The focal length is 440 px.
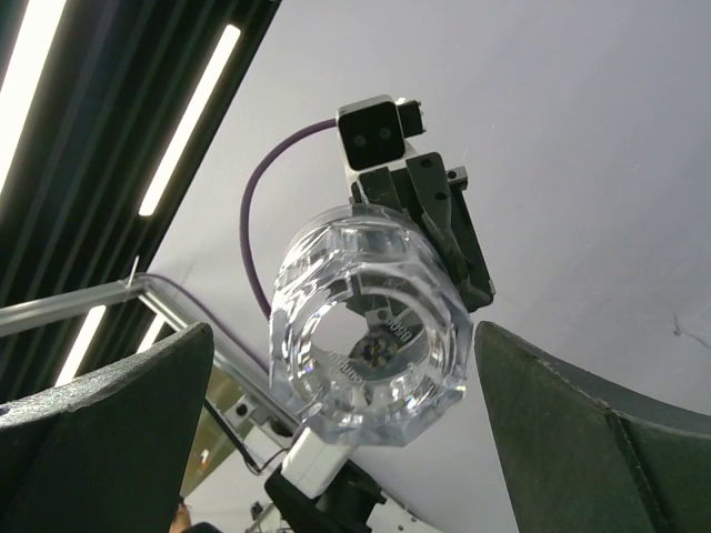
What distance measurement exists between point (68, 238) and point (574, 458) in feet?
9.024

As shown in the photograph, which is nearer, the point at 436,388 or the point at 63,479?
the point at 63,479

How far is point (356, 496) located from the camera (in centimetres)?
49.9

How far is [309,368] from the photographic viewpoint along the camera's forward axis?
0.448 feet

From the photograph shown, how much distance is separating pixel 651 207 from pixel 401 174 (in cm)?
51.5

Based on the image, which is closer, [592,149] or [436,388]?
[436,388]

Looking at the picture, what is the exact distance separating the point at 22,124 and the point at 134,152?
605 millimetres

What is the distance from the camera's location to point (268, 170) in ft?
2.596

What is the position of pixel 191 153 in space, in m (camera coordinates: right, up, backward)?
(-1.041, 0.740, -2.754)

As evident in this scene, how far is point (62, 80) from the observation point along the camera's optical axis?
180.9 centimetres

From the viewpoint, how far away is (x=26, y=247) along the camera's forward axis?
2.135m

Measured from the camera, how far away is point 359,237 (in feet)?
0.523

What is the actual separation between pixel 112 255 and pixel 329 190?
7.895ft

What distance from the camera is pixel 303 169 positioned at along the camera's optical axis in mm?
768

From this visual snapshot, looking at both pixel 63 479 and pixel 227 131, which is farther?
pixel 227 131

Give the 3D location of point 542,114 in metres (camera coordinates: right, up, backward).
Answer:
(0.274, 0.228, -0.633)

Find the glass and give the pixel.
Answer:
(372, 322)

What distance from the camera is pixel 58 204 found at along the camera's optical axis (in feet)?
7.029
